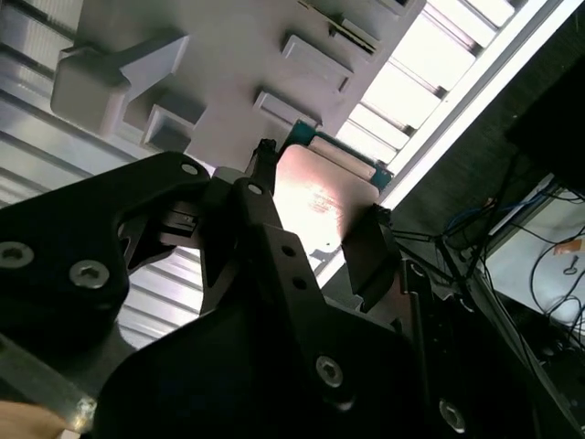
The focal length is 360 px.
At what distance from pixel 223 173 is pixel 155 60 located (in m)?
0.153

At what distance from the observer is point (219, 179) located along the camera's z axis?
0.115 metres

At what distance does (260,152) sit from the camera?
138mm

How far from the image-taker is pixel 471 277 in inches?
42.72

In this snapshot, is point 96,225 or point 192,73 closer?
point 96,225

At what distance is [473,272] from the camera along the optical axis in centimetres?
108.4

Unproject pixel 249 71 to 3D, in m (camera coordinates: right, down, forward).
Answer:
(-0.033, -0.117, 0.290)

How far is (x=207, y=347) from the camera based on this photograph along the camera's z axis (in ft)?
0.214

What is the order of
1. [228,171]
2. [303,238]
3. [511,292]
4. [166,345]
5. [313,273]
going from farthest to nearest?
[511,292] → [303,238] → [228,171] → [313,273] → [166,345]

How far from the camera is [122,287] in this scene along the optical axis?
2.53 inches

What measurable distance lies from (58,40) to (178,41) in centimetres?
10.6

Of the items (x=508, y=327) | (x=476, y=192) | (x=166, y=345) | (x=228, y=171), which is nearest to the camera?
(x=166, y=345)

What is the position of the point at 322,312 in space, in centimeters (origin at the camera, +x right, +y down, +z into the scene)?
(0.6, 1.9, 7.4)

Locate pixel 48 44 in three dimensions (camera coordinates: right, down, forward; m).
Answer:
(-0.194, -0.139, 0.287)

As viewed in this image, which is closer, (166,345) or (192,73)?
(166,345)

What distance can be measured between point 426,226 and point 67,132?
1.304 m

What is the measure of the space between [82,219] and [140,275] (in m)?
0.382

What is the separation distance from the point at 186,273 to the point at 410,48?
32.4 centimetres

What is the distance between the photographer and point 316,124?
30.0 centimetres

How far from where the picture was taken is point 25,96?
1.018 feet

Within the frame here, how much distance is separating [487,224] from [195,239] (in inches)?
48.82

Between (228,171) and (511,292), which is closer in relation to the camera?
(228,171)

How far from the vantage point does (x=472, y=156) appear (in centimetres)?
124.2
